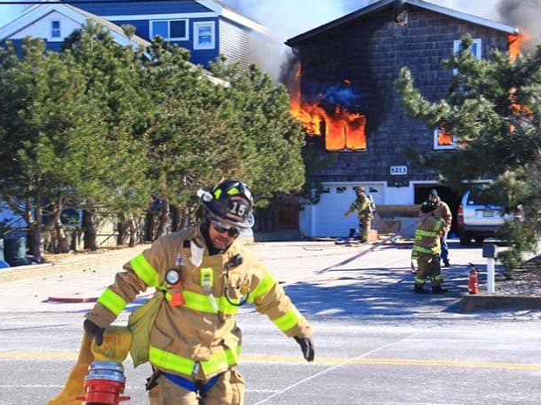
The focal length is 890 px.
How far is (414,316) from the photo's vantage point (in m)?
12.3

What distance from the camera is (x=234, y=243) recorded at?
478 cm

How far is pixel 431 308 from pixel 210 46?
2486 centimetres

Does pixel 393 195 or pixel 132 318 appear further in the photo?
pixel 393 195

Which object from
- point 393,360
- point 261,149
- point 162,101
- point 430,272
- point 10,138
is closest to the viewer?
point 393,360

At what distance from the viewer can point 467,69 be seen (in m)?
16.7

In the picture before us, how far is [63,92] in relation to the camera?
17.7 m

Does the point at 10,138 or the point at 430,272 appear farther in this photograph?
the point at 10,138

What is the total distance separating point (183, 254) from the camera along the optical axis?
461 centimetres

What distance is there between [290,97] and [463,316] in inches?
873

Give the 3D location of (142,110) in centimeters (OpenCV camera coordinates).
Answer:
(-291, -209, 2021)

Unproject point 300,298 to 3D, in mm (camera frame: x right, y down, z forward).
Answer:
(489, 1552, 14301)

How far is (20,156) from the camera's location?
54.9ft

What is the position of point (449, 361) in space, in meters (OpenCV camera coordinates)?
(1.77, 1.58, 8.76)

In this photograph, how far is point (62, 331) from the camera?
11.2 metres

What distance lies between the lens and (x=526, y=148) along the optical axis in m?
15.4

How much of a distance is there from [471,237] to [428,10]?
1077cm

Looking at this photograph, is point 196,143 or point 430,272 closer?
point 430,272

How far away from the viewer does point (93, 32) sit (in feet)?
70.3

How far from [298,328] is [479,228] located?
66.3 feet

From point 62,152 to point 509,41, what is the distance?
19.1 meters

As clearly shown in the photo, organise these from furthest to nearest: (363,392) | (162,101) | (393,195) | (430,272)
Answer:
(393,195) > (162,101) > (430,272) > (363,392)

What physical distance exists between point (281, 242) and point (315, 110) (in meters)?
6.49
